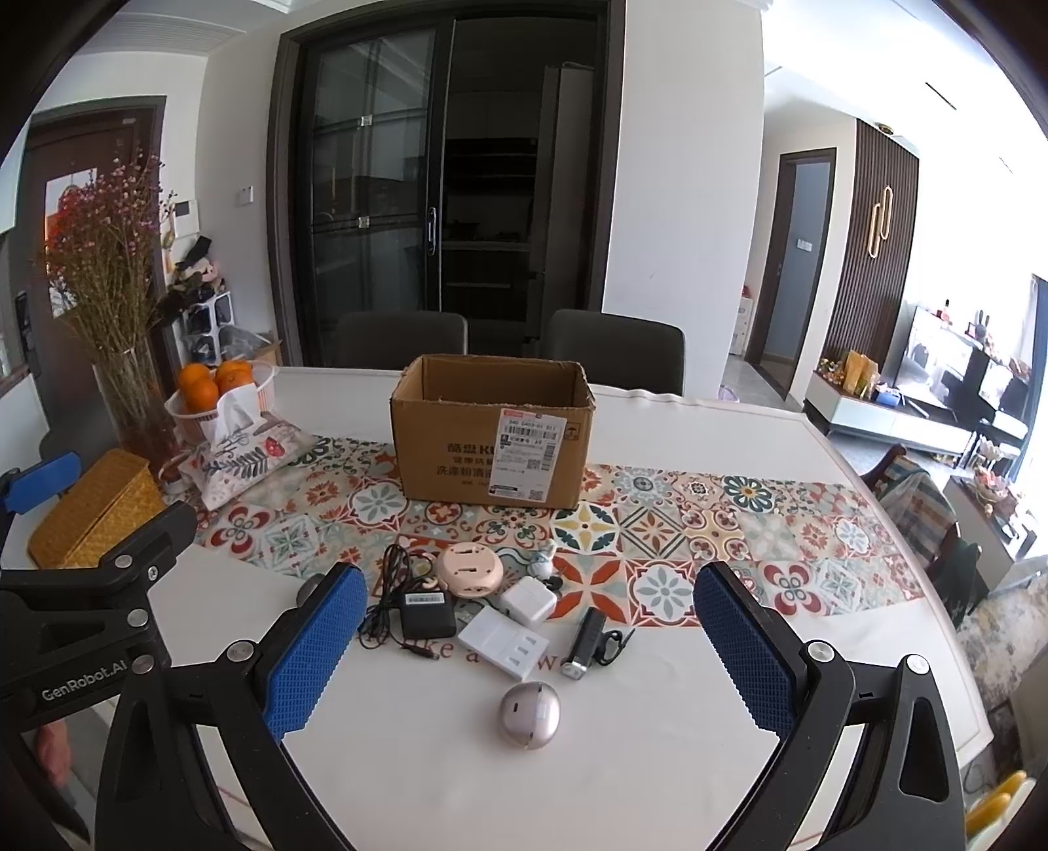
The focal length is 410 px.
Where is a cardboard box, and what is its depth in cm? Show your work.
Pixel: (482, 429)
Opposite edges: (392, 424), (589, 437)
Size in the image = sqrt((589 - 392)**2 + (437 - 424)**2) = 197 px
Physical size ~ 23.1 cm
Distance = focal length * physical size / size in the image = 410 * 23.1 / 197 = 48.1 cm
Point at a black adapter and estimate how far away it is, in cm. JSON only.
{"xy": [427, 613], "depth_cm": 35.5}
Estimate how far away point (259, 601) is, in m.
0.362
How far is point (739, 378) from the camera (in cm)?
310.8
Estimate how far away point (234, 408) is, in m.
0.490
